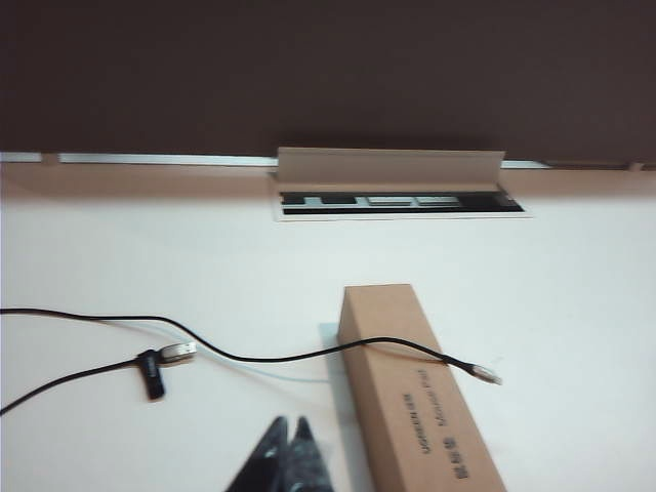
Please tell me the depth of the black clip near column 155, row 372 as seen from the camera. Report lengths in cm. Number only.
39.8
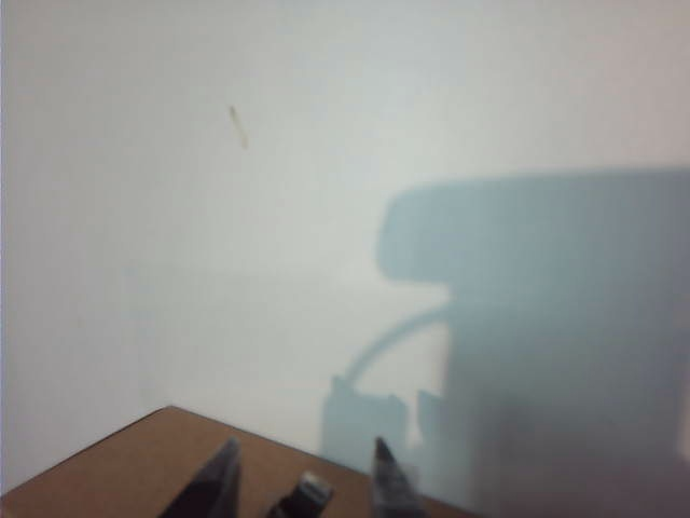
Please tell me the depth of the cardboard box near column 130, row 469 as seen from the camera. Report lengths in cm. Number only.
15.0
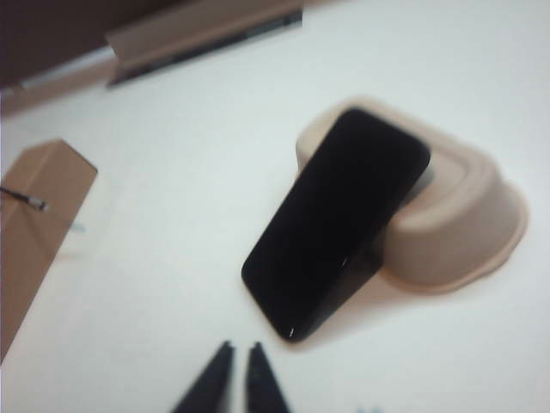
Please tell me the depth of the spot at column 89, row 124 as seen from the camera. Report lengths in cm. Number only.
66.1
